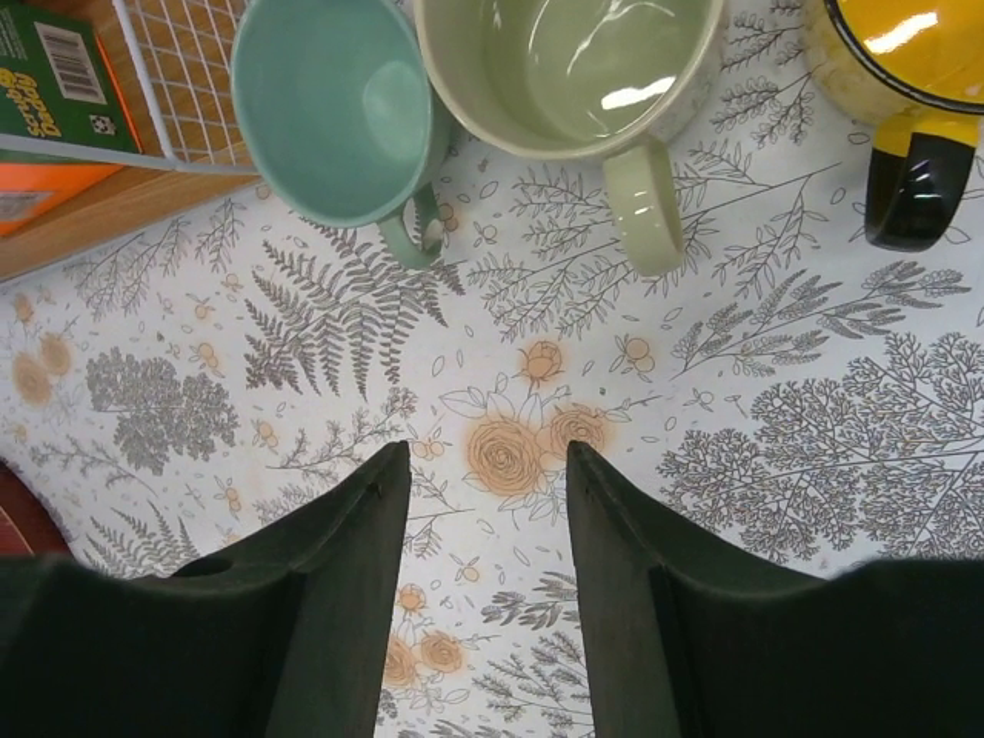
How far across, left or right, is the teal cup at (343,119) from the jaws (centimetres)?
Probably 6.7 cm to the left.
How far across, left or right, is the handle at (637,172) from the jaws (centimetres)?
Probably 4.3 cm to the right.
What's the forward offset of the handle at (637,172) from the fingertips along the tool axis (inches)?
That'd be 3.1 in.
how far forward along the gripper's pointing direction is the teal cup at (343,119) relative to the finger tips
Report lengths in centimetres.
18.2 cm forward.
